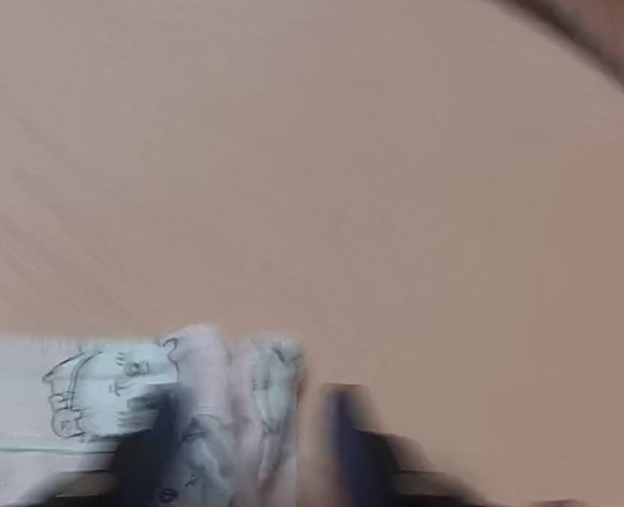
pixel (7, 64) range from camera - 19.9 cm
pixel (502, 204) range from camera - 20.5 cm
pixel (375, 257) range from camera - 17.5 cm
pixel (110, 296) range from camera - 14.6 cm
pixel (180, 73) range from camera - 21.1 cm
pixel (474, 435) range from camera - 14.5 cm
